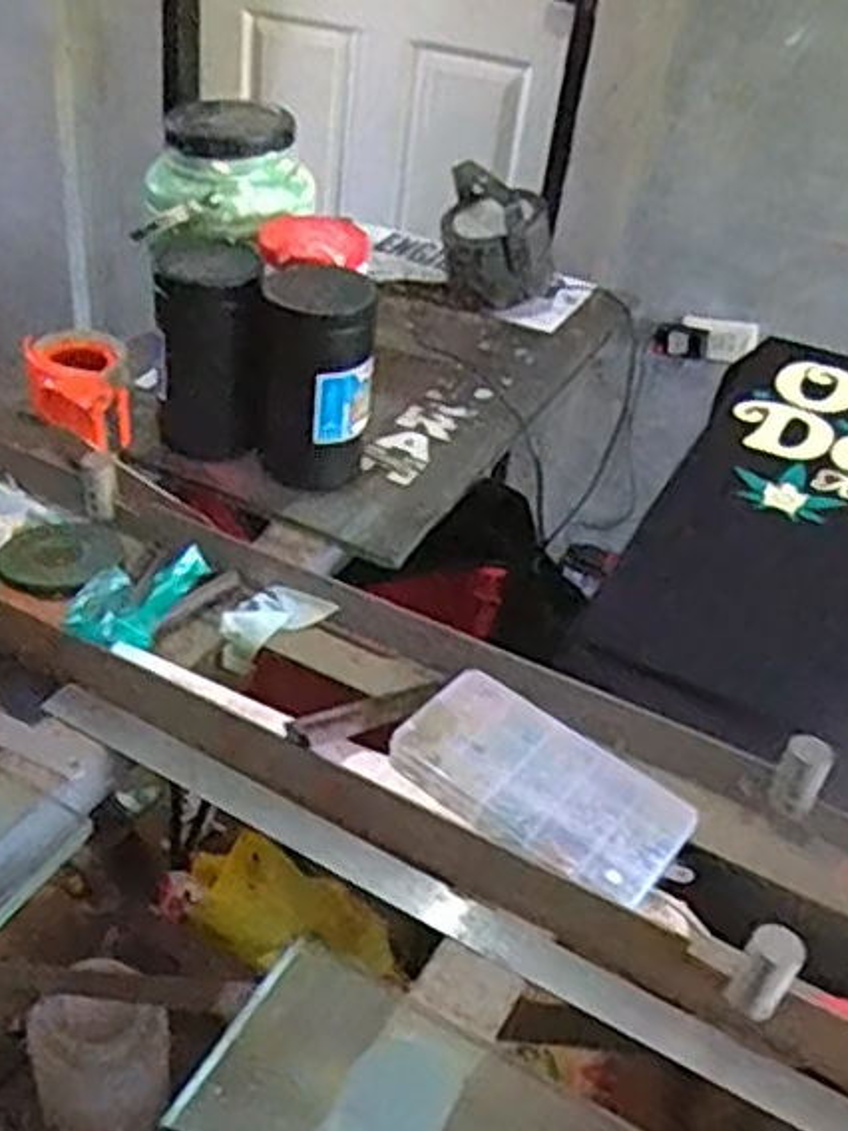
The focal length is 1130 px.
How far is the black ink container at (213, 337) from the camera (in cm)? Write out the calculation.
Opposite edges: (206, 240), (206, 463)
True size ≈ 19.5 cm
Apparent size = 463 − 240 = 223 px
Depth = focal length × true size ÷ apparent size = 1130 × 19.5 ÷ 223 = 98.8 cm
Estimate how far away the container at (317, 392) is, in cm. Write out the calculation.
Opposite edges: (323, 264), (317, 493)
True size ≈ 19.6 cm
Apparent size = √((323 − 317)² + (493 − 264)²) = 229 px
Depth = focal length × true size ÷ apparent size = 1130 × 19.6 ÷ 229 = 96.7 cm
